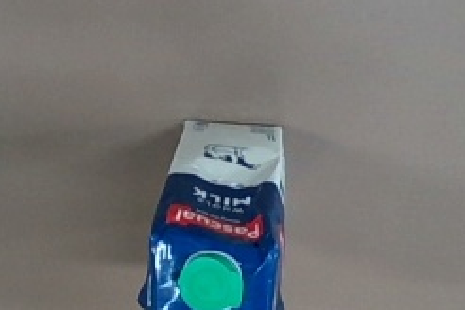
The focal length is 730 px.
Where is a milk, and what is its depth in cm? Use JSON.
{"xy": [214, 248], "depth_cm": 38.9}
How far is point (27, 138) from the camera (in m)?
0.579
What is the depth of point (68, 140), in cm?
57.7
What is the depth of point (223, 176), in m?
0.467
